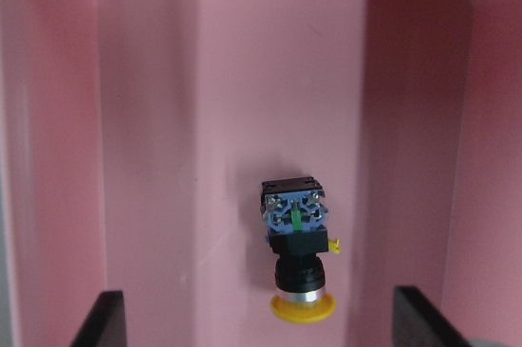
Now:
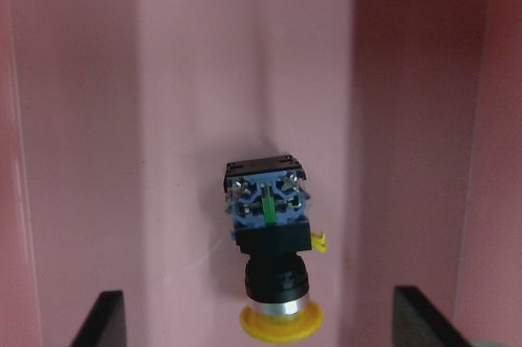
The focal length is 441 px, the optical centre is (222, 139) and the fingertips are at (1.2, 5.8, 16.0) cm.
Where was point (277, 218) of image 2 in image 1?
[302, 226]
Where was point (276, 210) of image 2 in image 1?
[302, 220]
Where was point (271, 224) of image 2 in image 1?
[298, 231]
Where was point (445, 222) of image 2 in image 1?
[434, 231]
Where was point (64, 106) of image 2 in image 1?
[137, 135]
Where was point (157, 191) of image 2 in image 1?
[206, 203]
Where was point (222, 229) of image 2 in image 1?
[256, 233]
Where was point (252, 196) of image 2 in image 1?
[284, 209]
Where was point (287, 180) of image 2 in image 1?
[310, 197]
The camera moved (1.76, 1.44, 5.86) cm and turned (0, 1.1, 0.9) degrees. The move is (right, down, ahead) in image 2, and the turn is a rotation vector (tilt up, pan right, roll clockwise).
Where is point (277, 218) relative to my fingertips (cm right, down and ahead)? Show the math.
Match in image 1: (302, 226)
Lens distortion: small
Without the rotation = (302, 226) rotated by (0, -1.1, -0.9) degrees = (295, 225)
Shift in x = 295 - 277 = 18 px
Pixels from centre = 295 - 222 = 73 px
Depth = (focal length · move right - pixels from centre · move ahead) / shift = (441 · 1.76 - 73 · 5.86) / 18 = (776.16 - 427.78) / 18 = 348.38 / 18 = 19.4 cm
Right of the camera = (x - centre x) · depth / focal length = (277 - 222) · 19.4 / 441 = 2.4 cm
Down from the camera = (y - centre y) · depth / focal length = (218 - 139) · 19.4 / 441 = 3.5 cm
Offset = (right, down, depth) - fingertips = (2.4, 3.5, 19.4) - (1.2, 5.8, 16.0) = (1.2, -2.3, 3.4) cm
Between the fingers? no
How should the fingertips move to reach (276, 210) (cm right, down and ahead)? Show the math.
Match in image 1: (302, 220)
Lens distortion: small
Without the rotation = (302, 220) rotated by (0, -1.1, -0.9) degrees = (295, 219)
Shift in x = 295 - 276 = 19 px
Pixels from centre = 295 - 222 = 73 px
Depth = (focal length · move right - pixels from centre · move ahead) / shift = (441 · 1.76 - 73 · 5.86) / 19 = (776.16 - 427.78) / 19 = 348.38 / 19 = 18.3 cm
Right of the camera = (x - centre x) · depth / focal length = (276 - 222) · 18.3 / 441 = 2.2 cm
Down from the camera = (y - centre y) · depth / focal length = (210 - 139) · 18.3 / 441 = 2.9 cm
Offset = (right, down, depth) - fingertips = (2.2, 2.9, 18.3) - (1.2, 5.8, 16.0) = (1.0, -2.9, 2.3) cm
Between the fingers? no
